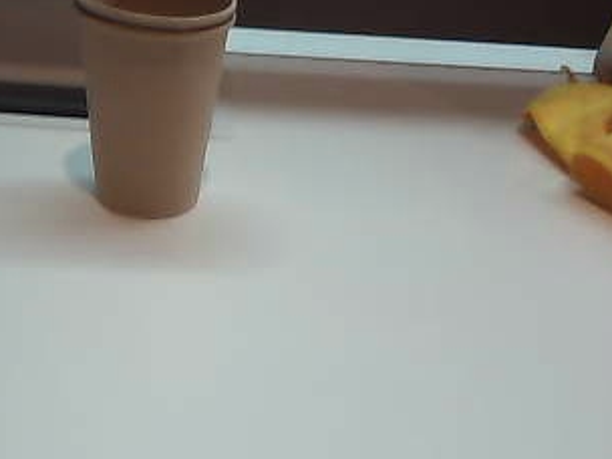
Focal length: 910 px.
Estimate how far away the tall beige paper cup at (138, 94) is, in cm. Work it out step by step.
Actual size ≈ 6.1 cm
Edges: (87, 94), (218, 94)
Apparent size = 218 − 87 = 131 px
Depth = focal length × actual size / apparent size = 910 × 6.1 / 131 = 42.4 cm
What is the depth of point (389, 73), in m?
0.667
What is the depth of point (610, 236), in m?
0.475
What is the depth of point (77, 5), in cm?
40.9
